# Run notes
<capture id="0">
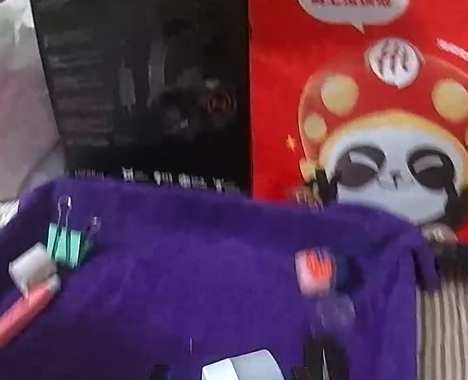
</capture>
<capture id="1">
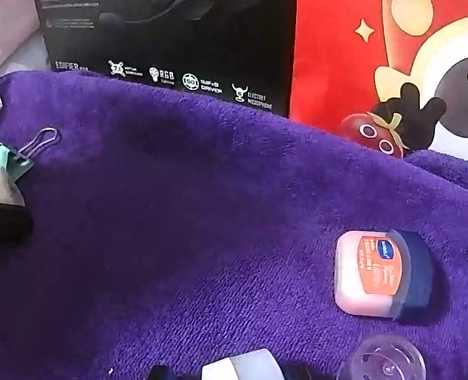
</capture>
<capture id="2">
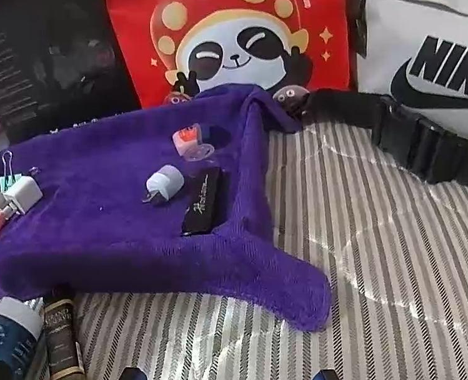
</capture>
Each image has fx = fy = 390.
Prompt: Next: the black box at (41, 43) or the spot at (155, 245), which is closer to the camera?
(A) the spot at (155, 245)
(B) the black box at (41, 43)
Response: A

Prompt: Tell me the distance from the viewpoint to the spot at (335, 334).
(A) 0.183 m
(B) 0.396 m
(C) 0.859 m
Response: A

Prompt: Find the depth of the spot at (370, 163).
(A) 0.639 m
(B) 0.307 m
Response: B

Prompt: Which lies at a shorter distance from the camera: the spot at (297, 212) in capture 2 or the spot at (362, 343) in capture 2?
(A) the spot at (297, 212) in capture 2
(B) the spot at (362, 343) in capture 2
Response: B

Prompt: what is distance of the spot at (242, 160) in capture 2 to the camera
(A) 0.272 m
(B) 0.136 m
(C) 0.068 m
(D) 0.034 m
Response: A

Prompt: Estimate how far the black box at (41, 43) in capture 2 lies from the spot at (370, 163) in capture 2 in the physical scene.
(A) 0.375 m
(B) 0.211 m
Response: A

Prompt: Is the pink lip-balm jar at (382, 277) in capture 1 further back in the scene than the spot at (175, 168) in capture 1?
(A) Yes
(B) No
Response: B

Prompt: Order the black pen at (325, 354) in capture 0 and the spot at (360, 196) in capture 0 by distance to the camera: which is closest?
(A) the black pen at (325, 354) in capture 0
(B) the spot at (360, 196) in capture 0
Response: A

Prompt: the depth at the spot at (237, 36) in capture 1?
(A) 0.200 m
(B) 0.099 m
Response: A

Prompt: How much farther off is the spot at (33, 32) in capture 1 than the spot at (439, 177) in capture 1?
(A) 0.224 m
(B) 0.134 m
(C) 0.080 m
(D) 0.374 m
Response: B

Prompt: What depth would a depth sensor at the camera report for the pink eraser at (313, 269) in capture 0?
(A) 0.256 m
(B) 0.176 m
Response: A

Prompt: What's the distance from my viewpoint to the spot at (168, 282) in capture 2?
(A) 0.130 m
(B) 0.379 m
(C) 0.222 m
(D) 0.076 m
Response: C

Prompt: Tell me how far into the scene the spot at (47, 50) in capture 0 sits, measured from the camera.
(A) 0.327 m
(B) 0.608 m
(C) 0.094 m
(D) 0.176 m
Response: A

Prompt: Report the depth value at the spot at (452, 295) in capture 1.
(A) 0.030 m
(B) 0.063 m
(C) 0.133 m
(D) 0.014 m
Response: C

